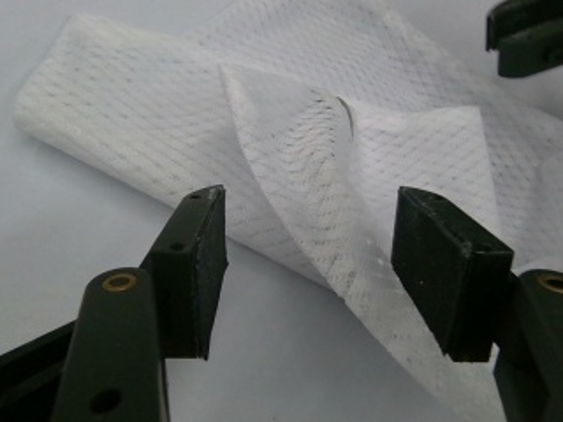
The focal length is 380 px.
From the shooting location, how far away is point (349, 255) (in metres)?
0.142

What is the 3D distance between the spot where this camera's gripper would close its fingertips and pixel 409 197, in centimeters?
2.9

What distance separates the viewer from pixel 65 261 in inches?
5.42

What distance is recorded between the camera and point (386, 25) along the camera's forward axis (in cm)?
25.0

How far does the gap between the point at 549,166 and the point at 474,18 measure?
5.14 inches

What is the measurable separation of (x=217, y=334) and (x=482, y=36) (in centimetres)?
28.5

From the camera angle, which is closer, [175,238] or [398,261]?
[175,238]

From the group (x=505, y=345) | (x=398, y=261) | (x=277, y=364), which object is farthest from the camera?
(x=277, y=364)

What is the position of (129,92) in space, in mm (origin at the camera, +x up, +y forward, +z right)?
(53, 170, -68)

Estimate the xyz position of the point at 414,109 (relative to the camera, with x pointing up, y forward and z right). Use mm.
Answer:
(60, 228, 79)

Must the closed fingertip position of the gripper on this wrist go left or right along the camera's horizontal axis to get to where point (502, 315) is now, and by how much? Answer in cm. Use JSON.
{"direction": "right", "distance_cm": 3.6}

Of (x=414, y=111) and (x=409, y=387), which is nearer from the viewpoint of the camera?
(x=409, y=387)

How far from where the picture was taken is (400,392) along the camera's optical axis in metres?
0.163

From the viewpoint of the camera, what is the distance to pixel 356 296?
13.5 centimetres

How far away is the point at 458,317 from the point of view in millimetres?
78

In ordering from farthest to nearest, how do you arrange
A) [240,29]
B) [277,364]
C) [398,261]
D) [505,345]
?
[240,29] > [277,364] > [398,261] > [505,345]

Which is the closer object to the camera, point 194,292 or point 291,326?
point 194,292

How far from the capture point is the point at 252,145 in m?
0.159

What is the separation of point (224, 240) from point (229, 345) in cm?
5.6

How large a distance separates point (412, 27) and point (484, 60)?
0.061 metres

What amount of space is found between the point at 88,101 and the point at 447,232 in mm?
151

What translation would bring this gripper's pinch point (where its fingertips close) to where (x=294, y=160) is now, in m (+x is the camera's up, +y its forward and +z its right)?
(0.024, 0.054, -0.002)

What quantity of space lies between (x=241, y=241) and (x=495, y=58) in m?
0.241

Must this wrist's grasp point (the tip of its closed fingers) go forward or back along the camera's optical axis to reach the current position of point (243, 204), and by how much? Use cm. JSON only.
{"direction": "forward", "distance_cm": 5.4}

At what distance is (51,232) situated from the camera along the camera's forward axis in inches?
5.48

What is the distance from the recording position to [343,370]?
0.517ft

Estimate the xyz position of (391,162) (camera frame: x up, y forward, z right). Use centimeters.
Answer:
(2.4, 19.4, 5.5)
